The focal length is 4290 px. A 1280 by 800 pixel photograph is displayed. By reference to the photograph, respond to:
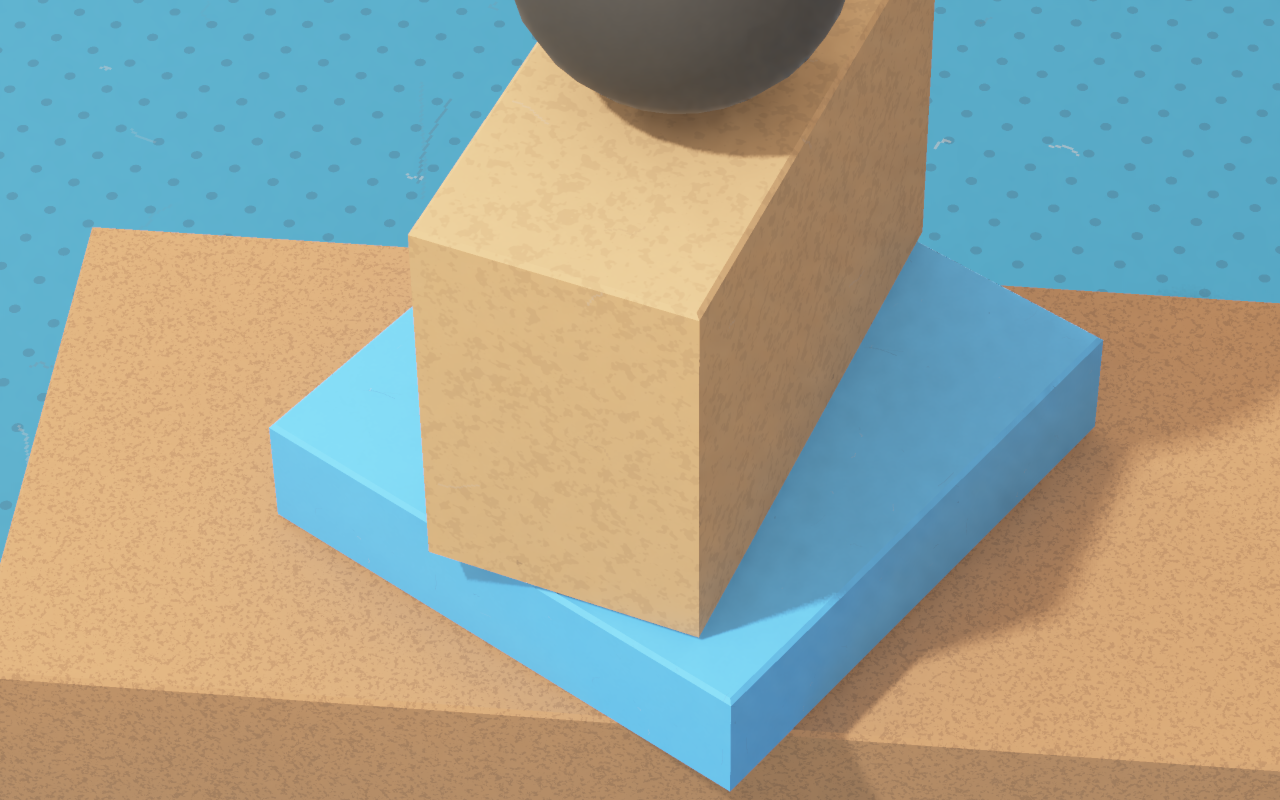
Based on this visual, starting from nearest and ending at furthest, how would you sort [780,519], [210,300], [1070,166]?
[780,519] → [210,300] → [1070,166]

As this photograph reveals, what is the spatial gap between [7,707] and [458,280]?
130mm

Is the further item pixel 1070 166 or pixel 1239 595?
pixel 1070 166

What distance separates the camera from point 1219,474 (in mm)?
773

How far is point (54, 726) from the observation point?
0.751 meters

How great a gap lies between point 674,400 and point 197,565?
122 millimetres

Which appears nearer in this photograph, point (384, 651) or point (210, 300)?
point (384, 651)

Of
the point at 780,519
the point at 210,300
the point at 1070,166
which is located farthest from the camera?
the point at 1070,166

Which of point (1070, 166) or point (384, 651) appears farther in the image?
point (1070, 166)

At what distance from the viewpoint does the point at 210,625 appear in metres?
0.750

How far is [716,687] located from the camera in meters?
0.708

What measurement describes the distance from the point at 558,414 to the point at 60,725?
0.395 ft

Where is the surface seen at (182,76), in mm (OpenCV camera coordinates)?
(-101, -72, 952)

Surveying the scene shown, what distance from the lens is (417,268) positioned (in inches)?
26.73

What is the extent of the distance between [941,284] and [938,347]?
0.016 metres

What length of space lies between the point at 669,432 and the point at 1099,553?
0.112 metres

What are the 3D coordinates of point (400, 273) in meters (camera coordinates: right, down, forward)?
(-0.045, -0.024, 0.810)

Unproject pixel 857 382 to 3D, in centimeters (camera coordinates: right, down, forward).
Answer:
(3.8, -0.3, 75.6)

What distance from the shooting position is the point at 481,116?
94.2 centimetres

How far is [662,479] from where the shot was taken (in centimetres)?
69.0

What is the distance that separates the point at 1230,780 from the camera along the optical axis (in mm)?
729

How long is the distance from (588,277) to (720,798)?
121mm

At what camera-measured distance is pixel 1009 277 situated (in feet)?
2.969
